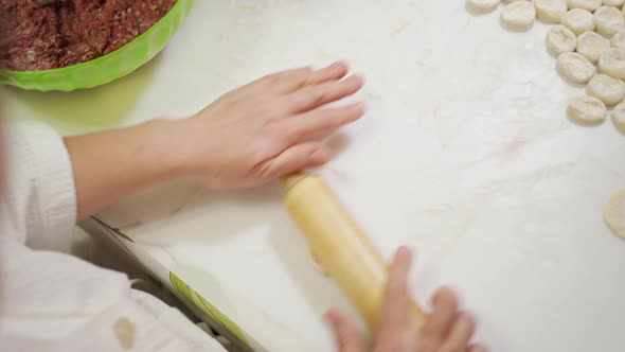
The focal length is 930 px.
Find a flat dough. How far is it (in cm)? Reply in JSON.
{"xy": [587, 110], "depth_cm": 90.5}
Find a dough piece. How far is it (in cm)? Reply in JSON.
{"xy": [575, 67], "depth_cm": 93.3}
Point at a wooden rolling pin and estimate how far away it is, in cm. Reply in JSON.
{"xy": [340, 246], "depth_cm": 81.8}
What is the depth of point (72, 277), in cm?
81.2
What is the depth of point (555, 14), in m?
0.969
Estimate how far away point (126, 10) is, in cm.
95.5
